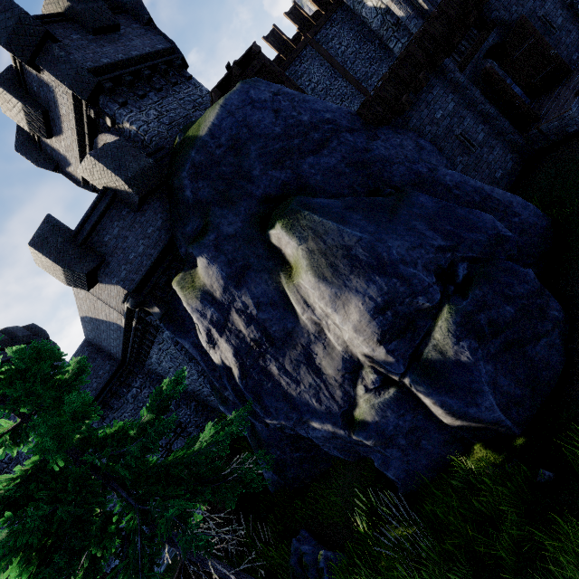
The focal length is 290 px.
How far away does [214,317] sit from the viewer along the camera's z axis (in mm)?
8125

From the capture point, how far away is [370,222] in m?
6.59

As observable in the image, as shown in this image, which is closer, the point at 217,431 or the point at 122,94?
the point at 217,431

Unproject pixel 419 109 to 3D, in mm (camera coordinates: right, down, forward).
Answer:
(4285, -5957, 9555)

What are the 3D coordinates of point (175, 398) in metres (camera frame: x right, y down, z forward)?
(-2.62, 2.52, 6.69)

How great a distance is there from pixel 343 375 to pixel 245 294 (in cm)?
322

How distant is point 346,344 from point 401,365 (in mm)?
1252

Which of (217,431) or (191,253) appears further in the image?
(191,253)

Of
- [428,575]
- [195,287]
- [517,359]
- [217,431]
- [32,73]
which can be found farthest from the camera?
[32,73]

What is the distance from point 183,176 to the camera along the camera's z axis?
30.3 feet

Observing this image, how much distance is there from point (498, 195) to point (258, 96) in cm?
772

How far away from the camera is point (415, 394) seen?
20.3ft

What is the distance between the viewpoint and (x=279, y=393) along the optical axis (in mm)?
7539

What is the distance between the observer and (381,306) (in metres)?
6.02

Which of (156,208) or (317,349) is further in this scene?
(156,208)

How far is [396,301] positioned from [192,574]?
7.95 metres

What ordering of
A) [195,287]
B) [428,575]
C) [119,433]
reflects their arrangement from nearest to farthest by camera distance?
[428,575], [119,433], [195,287]

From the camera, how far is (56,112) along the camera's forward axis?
1127cm

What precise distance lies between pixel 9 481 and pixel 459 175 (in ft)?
41.5

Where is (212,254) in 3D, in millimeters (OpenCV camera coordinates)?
(-2167, -976, 8109)

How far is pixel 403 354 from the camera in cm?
597

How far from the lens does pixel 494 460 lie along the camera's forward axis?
5418 millimetres

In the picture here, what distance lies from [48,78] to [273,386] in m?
13.2
